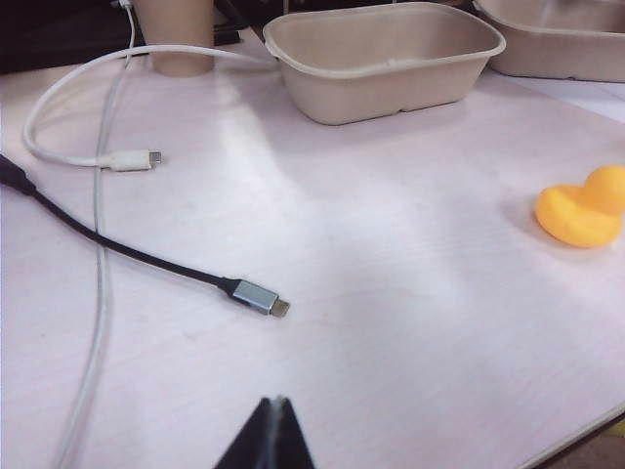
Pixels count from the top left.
lateral correction for the duck - Right.
jaw tips to the duck forward along the gripper's axis - 160 millimeters.
